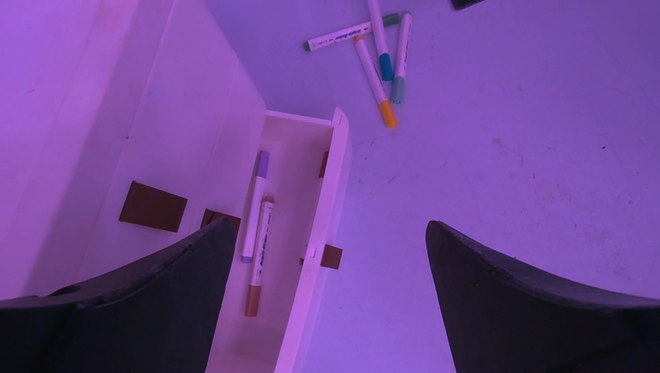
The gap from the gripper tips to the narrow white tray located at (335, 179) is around 15 cm.
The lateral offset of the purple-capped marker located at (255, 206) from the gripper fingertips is 8 cm to the left.
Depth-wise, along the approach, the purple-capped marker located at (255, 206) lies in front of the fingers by 13 cm.
